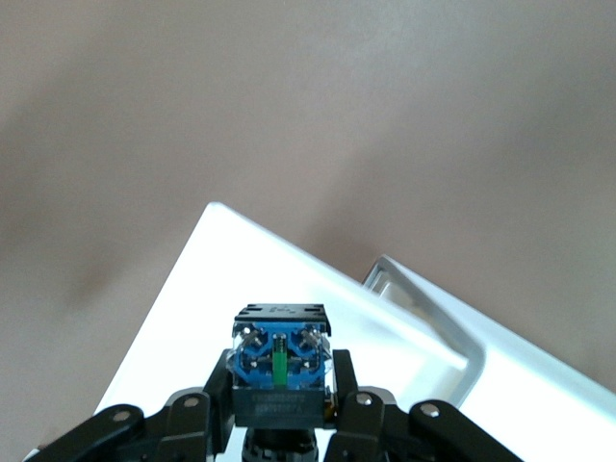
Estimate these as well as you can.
Can you tell me whether point (x=446, y=351) or point (x=352, y=126) is closer to the camera? point (x=446, y=351)
Work out how far point (x=468, y=211) is from the camera's viewpoint. Give it in inches. Maybe 17.9 inches.
So how far is point (x=422, y=247) from point (x=169, y=141)? Give it in inches. Roughly 13.1 inches in a straight line.
Which is closer: point (x=320, y=443), point (x=593, y=149)? Point (x=320, y=443) is closer to the camera.
What distance is there between point (x=320, y=443) and point (x=446, y=351)? Give it in inches. About 3.7 inches.
